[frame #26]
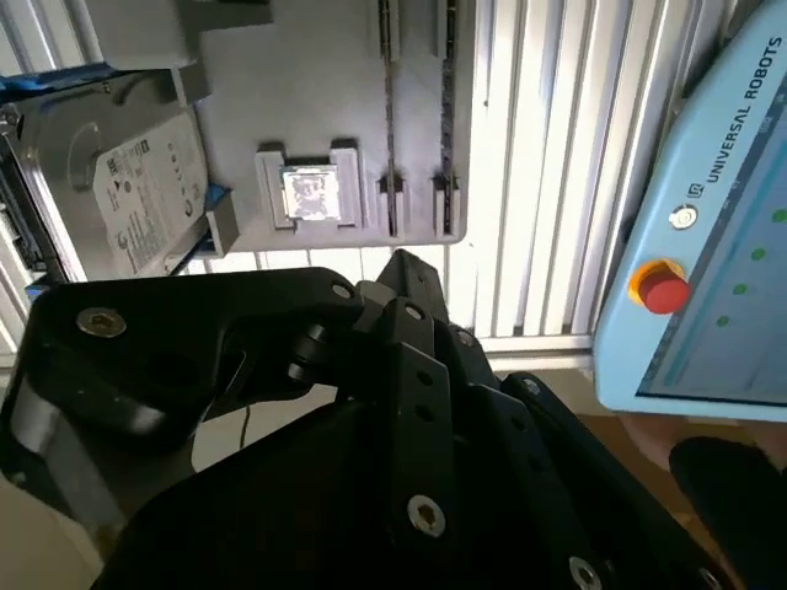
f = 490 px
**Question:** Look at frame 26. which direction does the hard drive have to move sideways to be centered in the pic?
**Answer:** Right.

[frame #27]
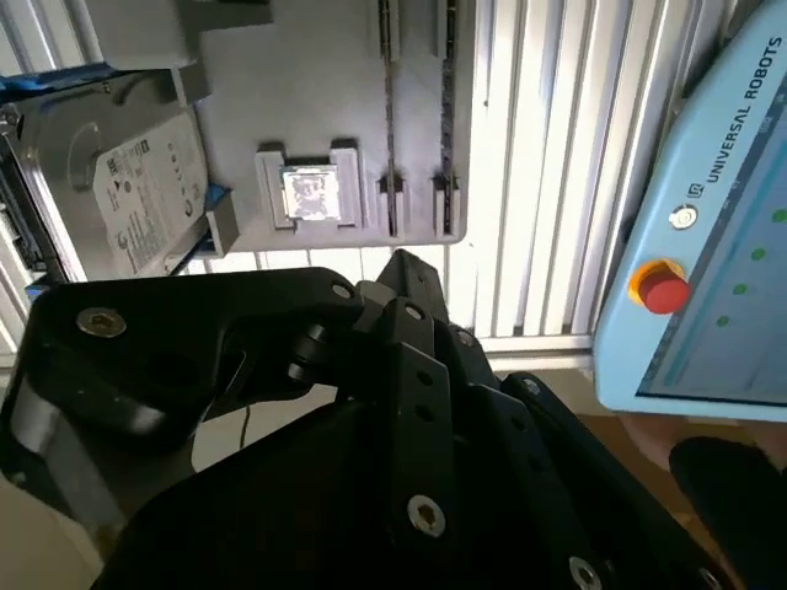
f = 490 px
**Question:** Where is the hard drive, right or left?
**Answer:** Left.

